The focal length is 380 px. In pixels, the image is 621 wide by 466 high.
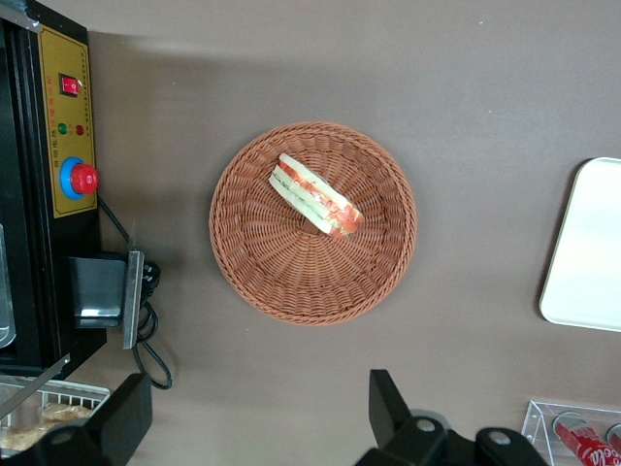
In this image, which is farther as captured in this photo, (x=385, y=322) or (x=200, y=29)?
(x=385, y=322)

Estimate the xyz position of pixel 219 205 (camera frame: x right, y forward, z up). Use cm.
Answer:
(-13.1, 52.9, 4.6)

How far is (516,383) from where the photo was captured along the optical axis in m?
0.640

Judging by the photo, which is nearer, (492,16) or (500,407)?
(492,16)

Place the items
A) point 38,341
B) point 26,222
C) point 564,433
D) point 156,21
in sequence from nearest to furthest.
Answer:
point 26,222 → point 38,341 → point 156,21 → point 564,433

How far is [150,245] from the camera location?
0.604 m

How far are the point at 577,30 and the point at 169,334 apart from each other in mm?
767

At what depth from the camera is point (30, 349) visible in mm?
490

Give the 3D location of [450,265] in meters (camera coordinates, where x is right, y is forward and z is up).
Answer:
(0.219, 0.597, -0.044)

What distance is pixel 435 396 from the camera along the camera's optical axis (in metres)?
0.650

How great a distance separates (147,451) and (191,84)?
2.128 ft

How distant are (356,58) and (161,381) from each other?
0.616m

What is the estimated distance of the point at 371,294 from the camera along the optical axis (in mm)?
556

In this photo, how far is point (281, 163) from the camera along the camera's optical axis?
0.530m

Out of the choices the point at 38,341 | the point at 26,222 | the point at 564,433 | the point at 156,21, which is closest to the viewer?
the point at 26,222

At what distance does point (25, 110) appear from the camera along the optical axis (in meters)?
0.429

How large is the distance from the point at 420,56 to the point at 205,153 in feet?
1.128

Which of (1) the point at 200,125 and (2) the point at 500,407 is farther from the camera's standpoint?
(2) the point at 500,407

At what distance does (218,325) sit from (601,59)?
69.5 centimetres

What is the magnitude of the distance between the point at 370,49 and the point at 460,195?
9.93 inches

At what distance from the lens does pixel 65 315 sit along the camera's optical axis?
521mm

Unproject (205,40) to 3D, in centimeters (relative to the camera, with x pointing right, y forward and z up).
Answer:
(-15.4, 53.5, 28.2)

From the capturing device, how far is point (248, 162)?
0.527 meters
